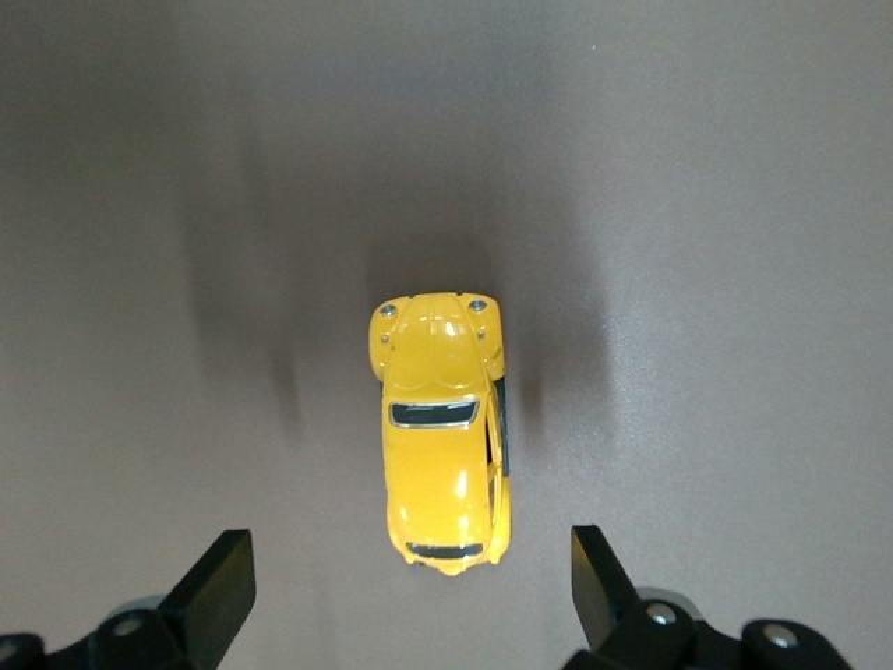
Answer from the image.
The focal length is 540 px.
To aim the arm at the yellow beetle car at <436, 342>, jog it 1 centimetre to the right and 6 centimetres up.
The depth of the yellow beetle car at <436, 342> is 17 centimetres.
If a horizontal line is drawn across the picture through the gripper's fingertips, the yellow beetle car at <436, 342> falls above it.
